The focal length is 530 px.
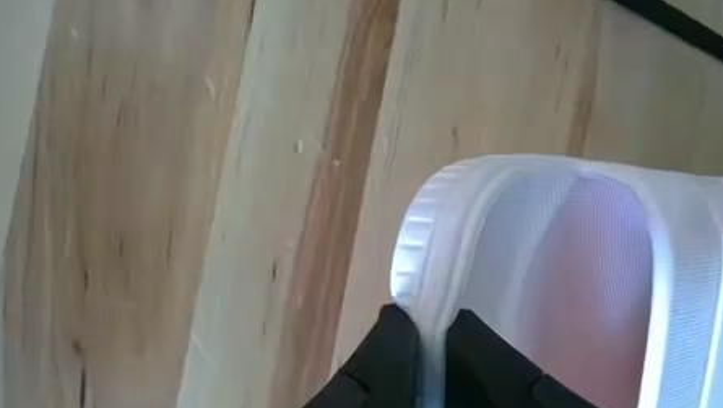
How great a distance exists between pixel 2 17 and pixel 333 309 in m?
0.108

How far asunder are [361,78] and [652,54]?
0.155 metres

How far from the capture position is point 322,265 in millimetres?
158

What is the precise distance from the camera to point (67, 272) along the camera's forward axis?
0.125 meters

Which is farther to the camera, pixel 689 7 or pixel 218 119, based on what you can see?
pixel 689 7

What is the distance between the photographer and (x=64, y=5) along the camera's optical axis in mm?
125

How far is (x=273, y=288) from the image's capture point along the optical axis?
5.92 inches

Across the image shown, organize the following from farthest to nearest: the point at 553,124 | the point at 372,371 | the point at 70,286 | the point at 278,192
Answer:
1. the point at 553,124
2. the point at 278,192
3. the point at 70,286
4. the point at 372,371

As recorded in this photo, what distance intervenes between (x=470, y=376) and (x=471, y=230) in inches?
1.49

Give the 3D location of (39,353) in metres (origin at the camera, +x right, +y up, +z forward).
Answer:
(-0.074, -0.035, 0.122)

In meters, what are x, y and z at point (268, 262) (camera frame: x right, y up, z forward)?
(-0.026, -0.017, 0.150)

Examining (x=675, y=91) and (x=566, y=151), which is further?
(x=675, y=91)

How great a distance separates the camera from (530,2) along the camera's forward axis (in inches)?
7.80

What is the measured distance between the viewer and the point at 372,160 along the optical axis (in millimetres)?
166

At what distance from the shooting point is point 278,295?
0.151 metres

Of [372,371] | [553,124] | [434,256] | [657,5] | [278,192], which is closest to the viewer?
[372,371]

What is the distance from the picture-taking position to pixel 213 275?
0.142 m

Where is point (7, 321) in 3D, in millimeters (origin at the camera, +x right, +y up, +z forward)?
(-79, -26, 119)

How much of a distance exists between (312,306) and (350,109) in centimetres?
6.0

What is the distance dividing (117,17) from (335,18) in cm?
5.8

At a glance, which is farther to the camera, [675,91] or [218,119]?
[675,91]

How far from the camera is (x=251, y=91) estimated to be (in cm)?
14.6

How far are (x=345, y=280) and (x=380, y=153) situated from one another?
4.1 cm
